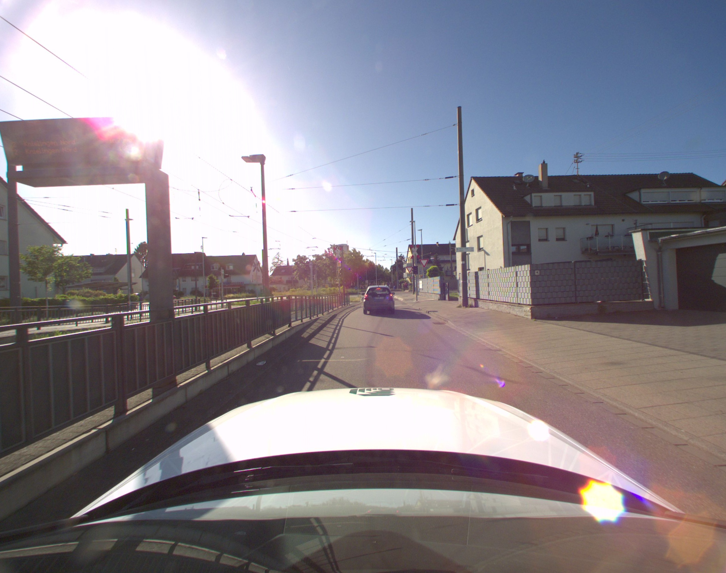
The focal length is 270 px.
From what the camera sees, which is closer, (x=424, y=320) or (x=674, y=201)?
(x=424, y=320)

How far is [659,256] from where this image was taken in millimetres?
9639

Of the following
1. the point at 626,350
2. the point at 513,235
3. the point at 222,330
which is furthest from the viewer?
the point at 513,235

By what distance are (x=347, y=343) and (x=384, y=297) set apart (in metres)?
6.83

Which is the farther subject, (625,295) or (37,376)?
(625,295)

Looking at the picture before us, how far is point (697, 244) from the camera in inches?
341

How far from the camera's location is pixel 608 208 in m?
22.4

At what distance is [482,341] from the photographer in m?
7.35

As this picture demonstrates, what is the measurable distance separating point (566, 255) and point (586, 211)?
3.91 meters

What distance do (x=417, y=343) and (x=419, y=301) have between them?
16.2 metres

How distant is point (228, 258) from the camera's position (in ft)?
233

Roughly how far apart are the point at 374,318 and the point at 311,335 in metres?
4.68

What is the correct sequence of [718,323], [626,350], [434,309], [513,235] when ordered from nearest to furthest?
[626,350] → [718,323] → [434,309] → [513,235]

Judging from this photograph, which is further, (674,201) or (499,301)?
(674,201)

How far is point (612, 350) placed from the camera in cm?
527

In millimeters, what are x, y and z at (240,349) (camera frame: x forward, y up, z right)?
(5292, -1246, -2483)

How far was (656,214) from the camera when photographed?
22697 millimetres

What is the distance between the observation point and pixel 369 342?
24.2ft

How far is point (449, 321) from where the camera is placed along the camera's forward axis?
34.5 ft

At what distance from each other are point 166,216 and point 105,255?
9397cm

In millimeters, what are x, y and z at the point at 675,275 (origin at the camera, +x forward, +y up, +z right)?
(9480, 312, 10717)

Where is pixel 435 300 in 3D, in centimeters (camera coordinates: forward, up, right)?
(2237, -124, 556)

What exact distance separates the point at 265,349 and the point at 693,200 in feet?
118
